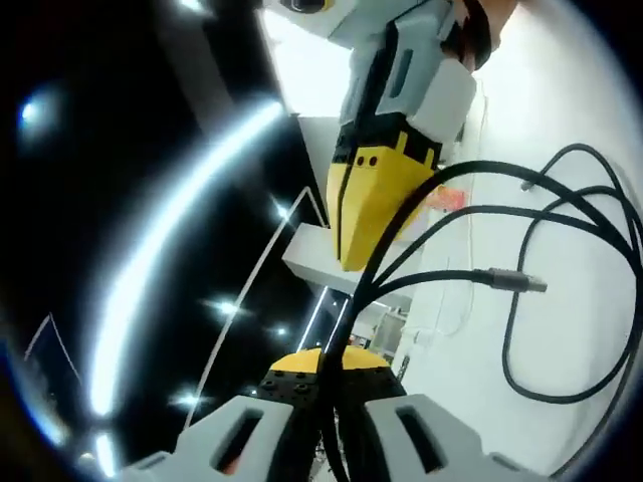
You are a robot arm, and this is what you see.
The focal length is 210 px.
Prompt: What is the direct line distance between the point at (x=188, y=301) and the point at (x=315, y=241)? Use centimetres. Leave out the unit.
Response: 206.6

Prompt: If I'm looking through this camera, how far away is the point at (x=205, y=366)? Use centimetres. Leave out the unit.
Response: 240.4

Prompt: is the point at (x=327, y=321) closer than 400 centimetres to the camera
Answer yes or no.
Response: No.

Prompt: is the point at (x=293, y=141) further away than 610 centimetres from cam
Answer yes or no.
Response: No.

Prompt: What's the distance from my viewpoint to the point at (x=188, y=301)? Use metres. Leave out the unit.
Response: 2.107

